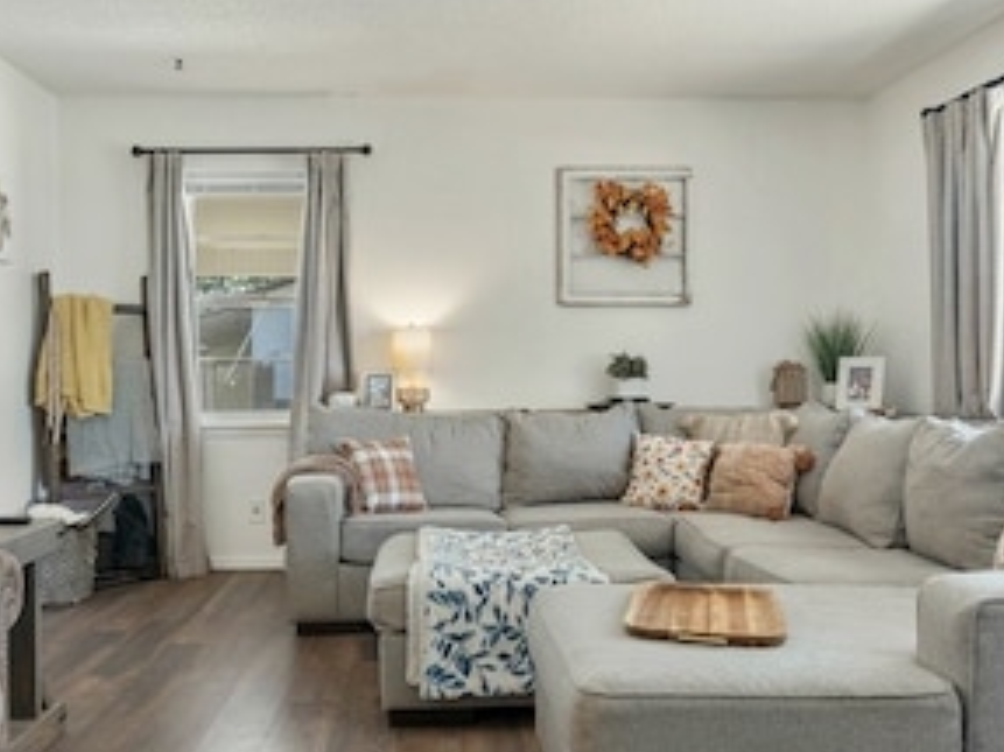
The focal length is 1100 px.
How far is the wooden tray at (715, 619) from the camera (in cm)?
246.3
